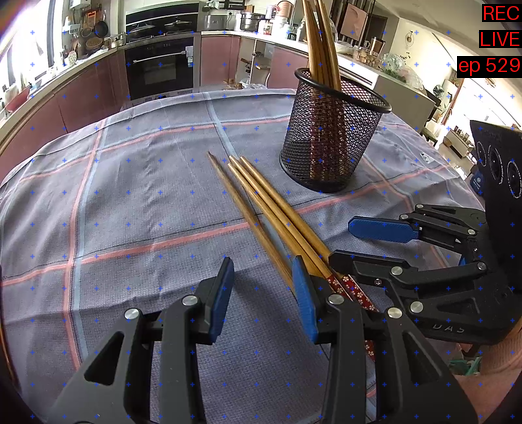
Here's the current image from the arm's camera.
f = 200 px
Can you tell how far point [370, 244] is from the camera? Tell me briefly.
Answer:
Depth: 15.3 cm.
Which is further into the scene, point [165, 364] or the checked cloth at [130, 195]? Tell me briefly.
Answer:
The checked cloth at [130, 195] is farther.
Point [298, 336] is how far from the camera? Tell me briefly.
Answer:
I'd estimate 10.5 cm.
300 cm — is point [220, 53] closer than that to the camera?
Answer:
yes
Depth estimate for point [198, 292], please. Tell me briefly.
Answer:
8.4 cm.
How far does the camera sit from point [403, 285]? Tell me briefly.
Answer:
Somewhere near 8.3 cm.
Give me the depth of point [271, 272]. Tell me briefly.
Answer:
Point [271, 272] sits about 13.0 cm away.
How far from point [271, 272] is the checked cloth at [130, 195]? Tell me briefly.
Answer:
They're about 13.5 cm apart.
